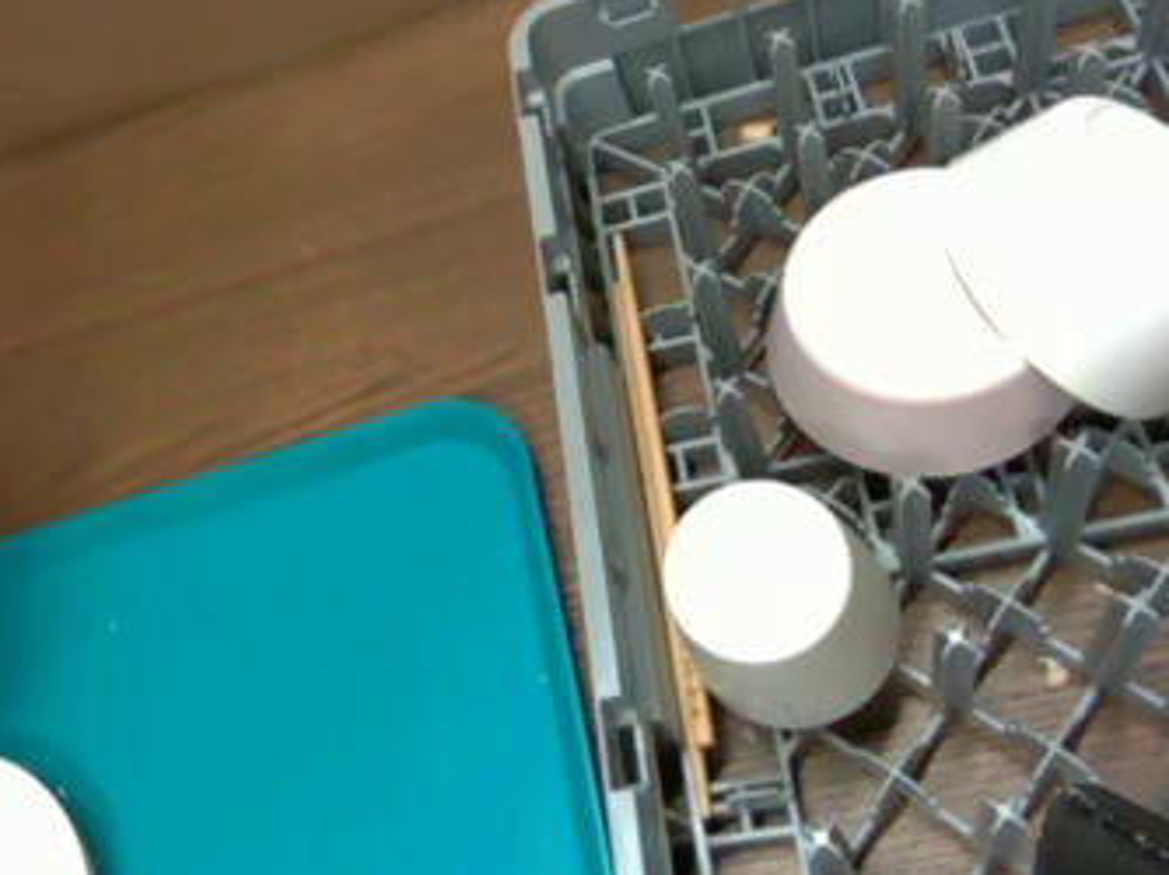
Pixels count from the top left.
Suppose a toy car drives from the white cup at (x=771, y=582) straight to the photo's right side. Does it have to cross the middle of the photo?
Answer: no
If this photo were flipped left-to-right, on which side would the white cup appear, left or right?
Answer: left
